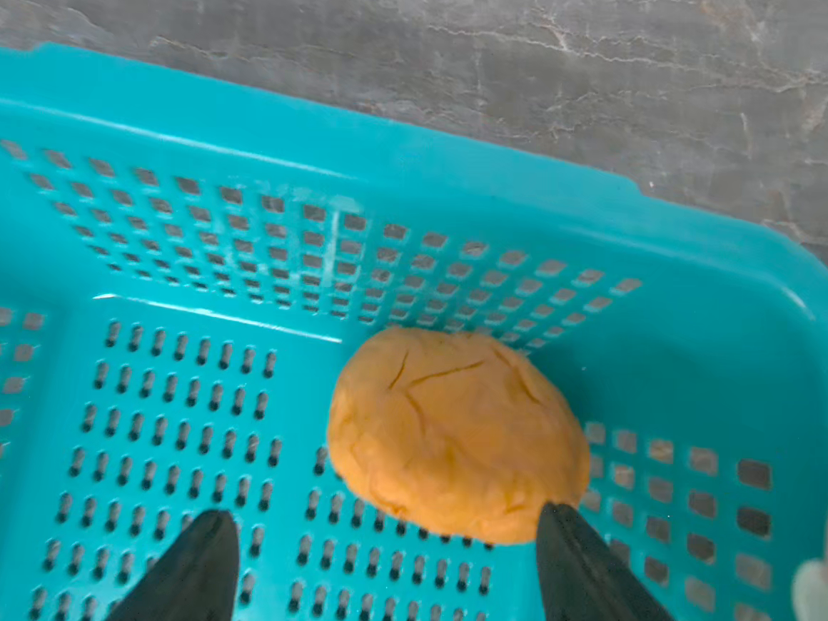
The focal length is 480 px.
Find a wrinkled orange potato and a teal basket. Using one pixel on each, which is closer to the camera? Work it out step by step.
Wrinkled orange potato: pixel (458, 444), depth ≈ 15.0 cm
Teal basket: pixel (63, 265), depth ≈ 17.0 cm
Compare the depths: 15.0 < 17.0
Closer to the camera: wrinkled orange potato
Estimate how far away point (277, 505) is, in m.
0.183
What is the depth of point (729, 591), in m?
0.124
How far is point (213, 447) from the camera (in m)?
0.184
